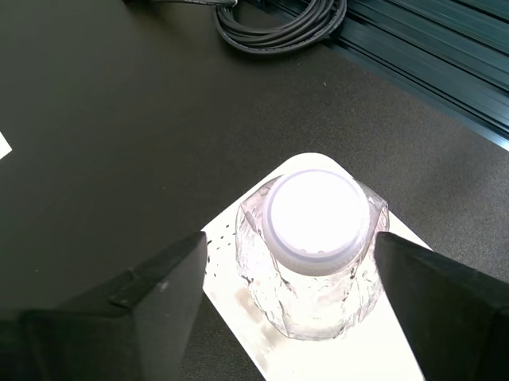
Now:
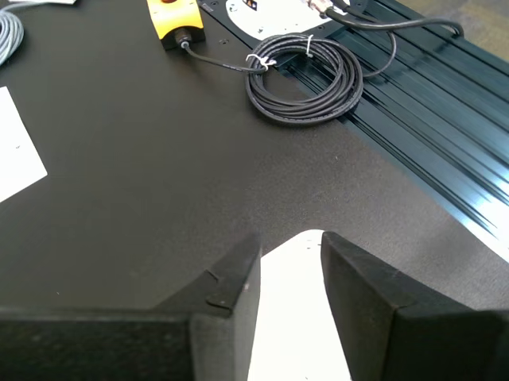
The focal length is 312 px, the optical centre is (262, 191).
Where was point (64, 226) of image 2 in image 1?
[34, 200]
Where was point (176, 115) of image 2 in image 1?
[143, 67]
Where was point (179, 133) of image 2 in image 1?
[148, 86]
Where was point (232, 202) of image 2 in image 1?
[213, 147]
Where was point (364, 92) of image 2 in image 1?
[351, 12]
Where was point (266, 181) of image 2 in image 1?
[248, 120]
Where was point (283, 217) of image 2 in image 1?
[271, 155]
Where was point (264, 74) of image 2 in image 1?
[235, 8]
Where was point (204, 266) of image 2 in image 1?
[189, 220]
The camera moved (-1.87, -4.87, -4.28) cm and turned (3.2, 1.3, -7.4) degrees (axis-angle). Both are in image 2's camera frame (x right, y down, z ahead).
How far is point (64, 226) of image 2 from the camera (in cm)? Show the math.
In image 1: (34, 200)
Lens distortion: small
Corrected for the turn = (34, 200) rotated by (-3.2, -1.3, 7.4) degrees = (22, 187)
Shift in x = 22 - 64 = -42 px
Pixels from centre = 22 - 262 = -240 px
Depth = (focal length · move right - pixels from centre · move ahead) / shift = (312 · (-1.87) - (-240) · (-4.28)) / (-42) = (-583.44 - 1027.2) / (-42) = -1610.64 / (-42) = 38.3 cm
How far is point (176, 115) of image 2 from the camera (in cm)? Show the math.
In image 1: (143, 67)
Lens distortion: small
Corrected for the turn = (143, 67) rotated by (-3.2, -1.3, 7.4) degrees = (153, 71)
Shift in y = 71 - 115 = -44 px
Pixels from centre = 71 - 191 = -120 px
Depth = (focal length · move down - pixels from centre · move ahead) / shift = (312 · (-4.87) - (-120) · (-4.28)) / (-44) = (-1519.44 - 513.6) / (-44) = -2033.04 / (-44) = 46.2 cm
